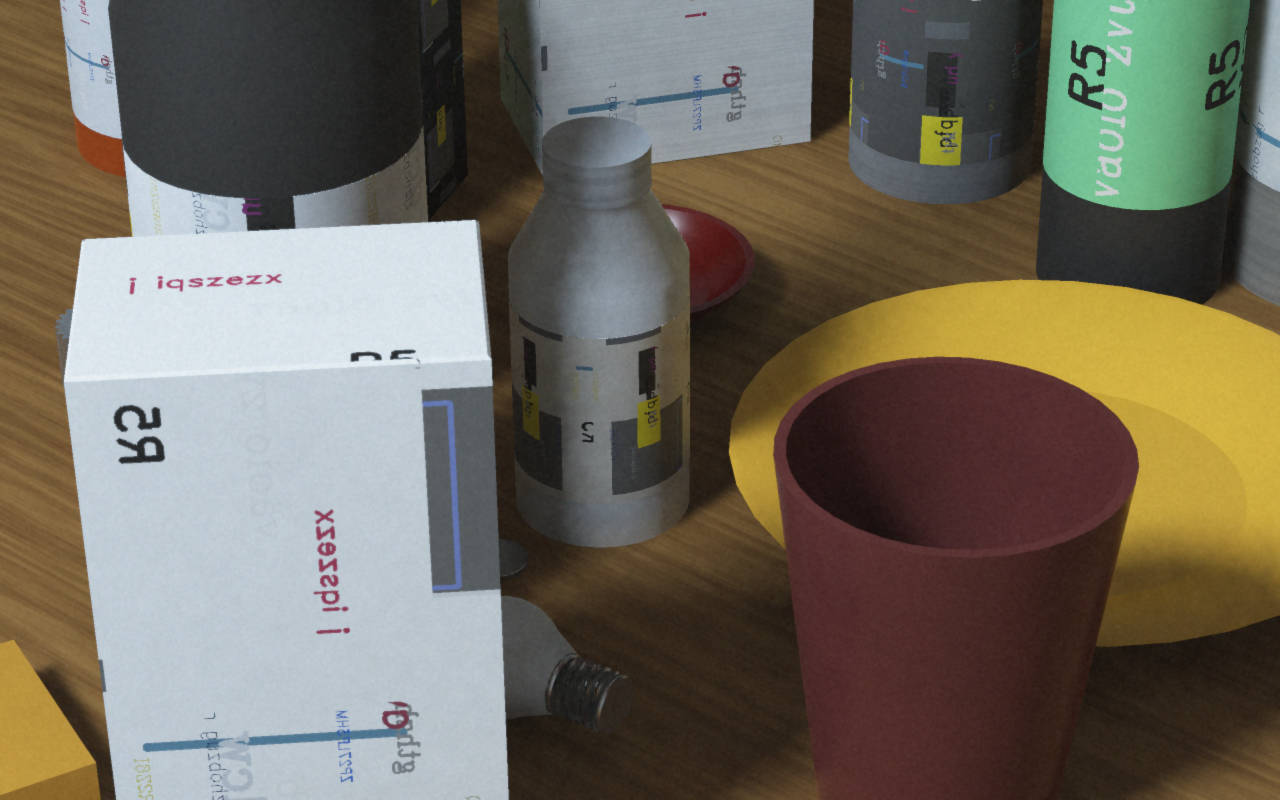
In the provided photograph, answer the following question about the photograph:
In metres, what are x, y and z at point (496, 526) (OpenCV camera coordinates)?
(-0.032, 0.028, 0.690)

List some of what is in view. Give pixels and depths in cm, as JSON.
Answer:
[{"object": "bottle", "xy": [600, 344], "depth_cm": 86.1}]

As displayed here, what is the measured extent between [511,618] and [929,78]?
1.014 ft

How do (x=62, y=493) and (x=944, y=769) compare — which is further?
(x=62, y=493)

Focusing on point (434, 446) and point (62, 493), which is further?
point (62, 493)

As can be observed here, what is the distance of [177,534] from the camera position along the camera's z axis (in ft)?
2.242

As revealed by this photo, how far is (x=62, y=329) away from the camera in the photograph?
96.2cm

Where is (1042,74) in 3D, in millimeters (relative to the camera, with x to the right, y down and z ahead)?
(148, -120, 1150)

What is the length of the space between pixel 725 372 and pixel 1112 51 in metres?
0.154

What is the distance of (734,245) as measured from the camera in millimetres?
1016

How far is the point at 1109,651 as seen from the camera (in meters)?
0.854

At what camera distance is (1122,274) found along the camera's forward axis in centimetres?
99.4

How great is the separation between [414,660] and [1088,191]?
14.15 inches

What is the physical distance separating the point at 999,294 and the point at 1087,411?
220mm

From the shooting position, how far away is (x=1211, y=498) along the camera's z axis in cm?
90.9

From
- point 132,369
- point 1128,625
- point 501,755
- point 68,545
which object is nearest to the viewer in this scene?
point 132,369

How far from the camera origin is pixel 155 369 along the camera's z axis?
0.663 metres

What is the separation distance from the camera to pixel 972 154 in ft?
3.471
